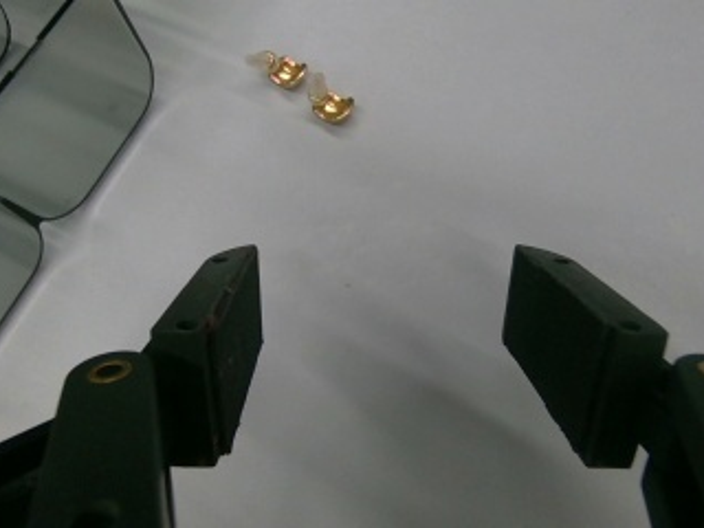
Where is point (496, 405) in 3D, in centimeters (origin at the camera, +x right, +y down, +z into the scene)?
(3.7, 3.6, 12.3)

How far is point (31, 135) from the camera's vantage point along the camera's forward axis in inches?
6.03

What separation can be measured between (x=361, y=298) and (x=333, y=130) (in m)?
0.055

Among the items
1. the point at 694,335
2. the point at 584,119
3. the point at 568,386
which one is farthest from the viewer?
the point at 584,119

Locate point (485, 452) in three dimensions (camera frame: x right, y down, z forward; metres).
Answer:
(0.033, 0.047, 0.119)

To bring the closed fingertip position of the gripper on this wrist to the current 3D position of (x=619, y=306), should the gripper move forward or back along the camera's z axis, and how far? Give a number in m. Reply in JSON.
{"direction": "back", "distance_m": 0.040}

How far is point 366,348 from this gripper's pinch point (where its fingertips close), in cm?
2.3

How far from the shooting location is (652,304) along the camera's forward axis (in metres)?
0.130

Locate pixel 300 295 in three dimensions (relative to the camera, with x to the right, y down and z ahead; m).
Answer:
(-0.014, 0.009, 0.134)

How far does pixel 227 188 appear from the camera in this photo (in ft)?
0.476

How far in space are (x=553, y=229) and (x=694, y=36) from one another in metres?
0.086

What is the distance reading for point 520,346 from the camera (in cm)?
9.2

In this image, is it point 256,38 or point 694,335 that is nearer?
point 694,335

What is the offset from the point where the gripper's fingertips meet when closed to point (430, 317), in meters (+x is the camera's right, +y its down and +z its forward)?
(0.014, 0.008, 0.018)

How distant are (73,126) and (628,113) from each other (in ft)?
0.578

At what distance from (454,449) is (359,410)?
25 millimetres

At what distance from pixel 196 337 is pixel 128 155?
10.8cm

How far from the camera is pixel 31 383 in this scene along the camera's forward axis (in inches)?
5.06

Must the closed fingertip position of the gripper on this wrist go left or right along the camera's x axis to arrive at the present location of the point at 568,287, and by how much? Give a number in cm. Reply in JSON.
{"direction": "right", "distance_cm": 2.8}

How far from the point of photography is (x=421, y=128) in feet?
0.489

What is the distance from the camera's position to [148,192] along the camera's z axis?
146 mm

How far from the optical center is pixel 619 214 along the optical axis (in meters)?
0.138

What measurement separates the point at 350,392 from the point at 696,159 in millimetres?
123

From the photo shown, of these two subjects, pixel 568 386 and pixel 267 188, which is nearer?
pixel 568 386

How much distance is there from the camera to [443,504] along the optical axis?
0.116 metres

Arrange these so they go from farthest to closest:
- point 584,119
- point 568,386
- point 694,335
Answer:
point 584,119, point 694,335, point 568,386
